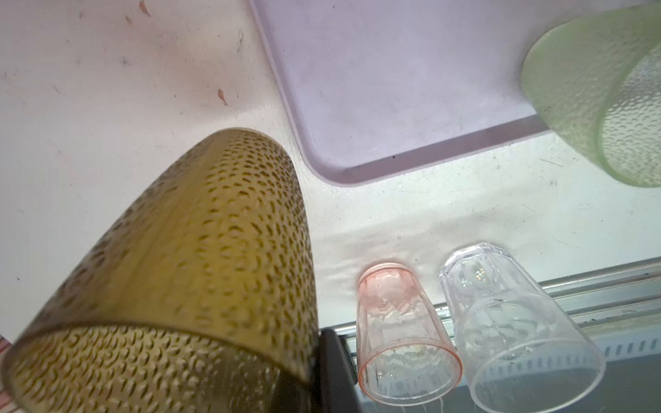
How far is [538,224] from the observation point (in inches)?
10.62

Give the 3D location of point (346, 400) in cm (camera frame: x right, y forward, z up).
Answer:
(0.3, 7.0, -3.8)

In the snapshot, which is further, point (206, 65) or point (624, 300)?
point (624, 300)

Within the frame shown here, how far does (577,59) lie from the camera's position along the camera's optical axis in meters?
0.15

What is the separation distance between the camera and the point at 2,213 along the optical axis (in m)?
0.24

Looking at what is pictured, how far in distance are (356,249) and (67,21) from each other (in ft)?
0.82

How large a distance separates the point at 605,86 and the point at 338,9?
0.13 meters

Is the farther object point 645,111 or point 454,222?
point 454,222

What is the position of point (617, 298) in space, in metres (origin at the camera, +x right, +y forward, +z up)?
(0.270, 0.322, -0.079)

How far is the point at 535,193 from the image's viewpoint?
0.25 m

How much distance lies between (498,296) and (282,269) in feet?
0.66

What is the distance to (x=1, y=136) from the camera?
20.4 cm

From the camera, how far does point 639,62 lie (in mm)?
122

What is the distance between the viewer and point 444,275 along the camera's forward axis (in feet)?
0.94

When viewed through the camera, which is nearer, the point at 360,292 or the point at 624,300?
the point at 360,292

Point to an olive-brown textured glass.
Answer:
(178, 286)

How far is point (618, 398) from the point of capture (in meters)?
0.41

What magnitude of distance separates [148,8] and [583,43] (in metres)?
0.23
